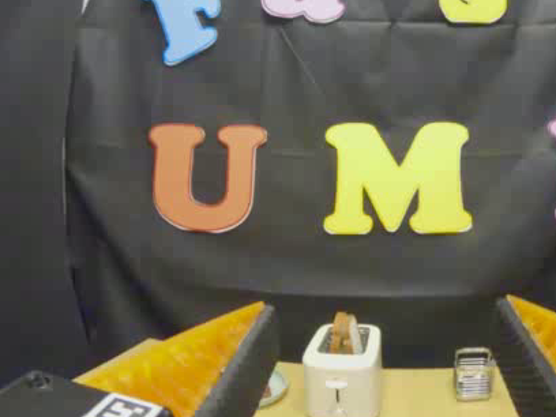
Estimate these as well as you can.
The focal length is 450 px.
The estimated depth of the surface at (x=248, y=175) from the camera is 1.119m.
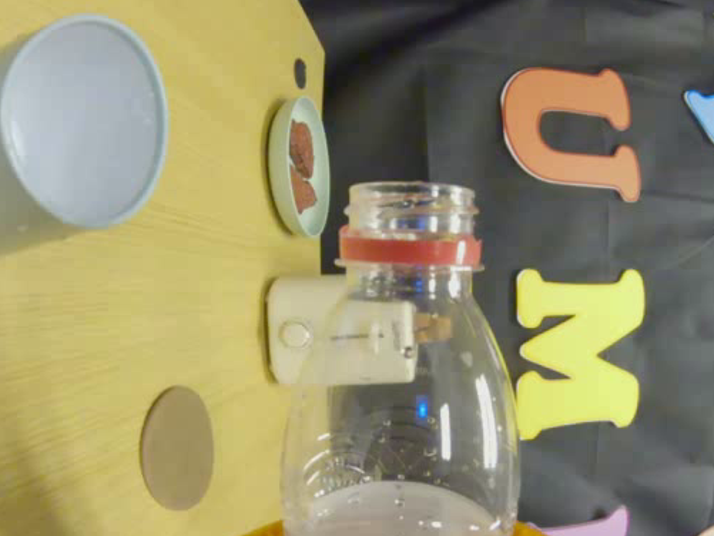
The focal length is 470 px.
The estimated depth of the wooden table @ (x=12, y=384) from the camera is 0.176m.
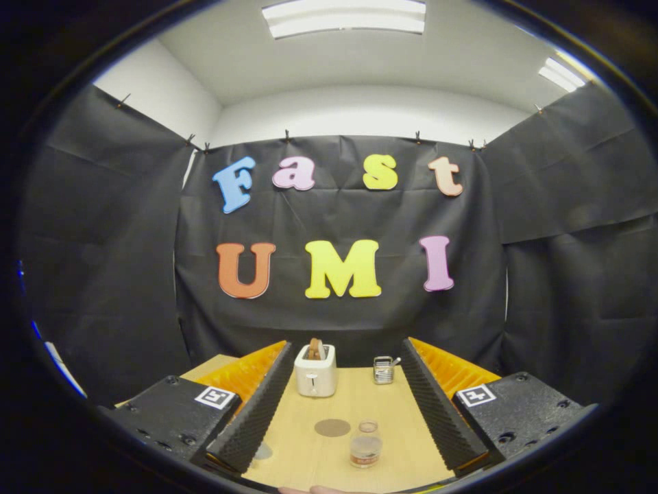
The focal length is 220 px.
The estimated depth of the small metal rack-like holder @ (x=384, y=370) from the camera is 0.667m.
